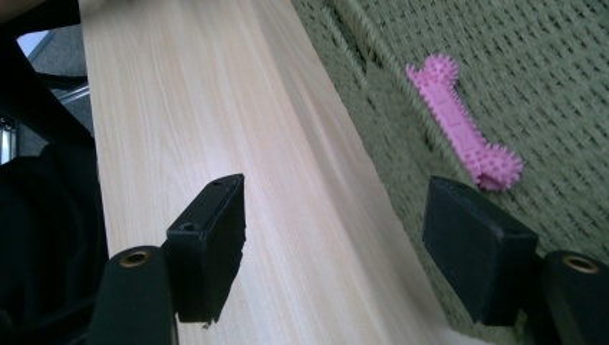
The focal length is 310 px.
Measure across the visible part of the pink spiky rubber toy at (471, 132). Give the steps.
Real span ≈ 11.2 cm
Edge pixels: (425, 61), (508, 187)
Span in pixels = √((508 − 425)² + (187 − 61)²) = 151 px
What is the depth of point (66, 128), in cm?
53.7
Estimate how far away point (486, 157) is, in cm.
20.9
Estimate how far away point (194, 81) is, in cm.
32.2
